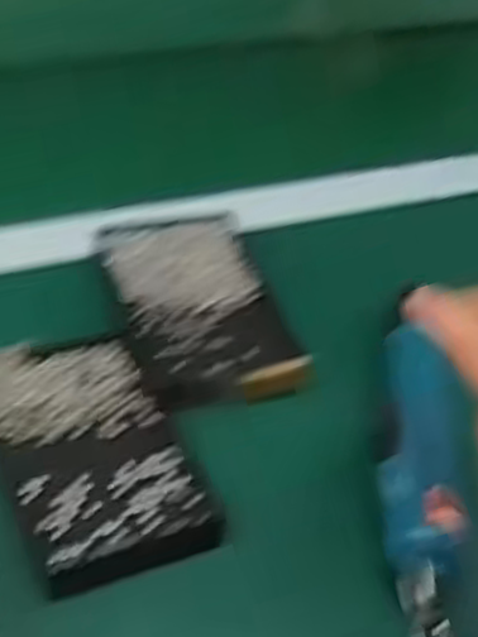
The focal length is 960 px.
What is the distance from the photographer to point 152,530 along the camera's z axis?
17.64 inches

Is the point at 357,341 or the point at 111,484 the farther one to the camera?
the point at 357,341

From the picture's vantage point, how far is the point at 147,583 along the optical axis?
0.449 meters

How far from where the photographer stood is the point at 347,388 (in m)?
0.517

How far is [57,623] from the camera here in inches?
17.00

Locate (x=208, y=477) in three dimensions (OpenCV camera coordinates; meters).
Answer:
(-0.015, 0.078, 0.470)

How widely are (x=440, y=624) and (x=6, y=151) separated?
1.161m

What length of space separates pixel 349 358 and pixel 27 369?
0.580 ft

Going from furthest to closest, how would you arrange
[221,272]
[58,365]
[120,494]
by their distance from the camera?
[221,272] → [58,365] → [120,494]

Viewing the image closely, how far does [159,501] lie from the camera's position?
0.459 metres

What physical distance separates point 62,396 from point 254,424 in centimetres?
10.1

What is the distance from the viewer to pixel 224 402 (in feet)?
1.674

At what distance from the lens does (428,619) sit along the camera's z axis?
0.418 metres

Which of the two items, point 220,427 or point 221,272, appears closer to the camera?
point 220,427

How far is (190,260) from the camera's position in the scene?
595 mm

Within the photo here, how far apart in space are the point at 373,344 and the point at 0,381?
0.674ft

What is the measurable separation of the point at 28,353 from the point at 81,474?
84 millimetres

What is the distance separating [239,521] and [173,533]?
0.112 ft

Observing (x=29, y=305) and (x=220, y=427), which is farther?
(x=29, y=305)

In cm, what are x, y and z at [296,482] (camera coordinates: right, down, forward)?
(2.8, 8.1, 47.4)

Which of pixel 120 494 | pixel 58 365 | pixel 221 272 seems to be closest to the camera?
pixel 120 494

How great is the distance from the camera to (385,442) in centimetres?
48.4

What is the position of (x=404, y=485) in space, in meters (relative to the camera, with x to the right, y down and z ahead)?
(0.079, 0.080, 0.461)
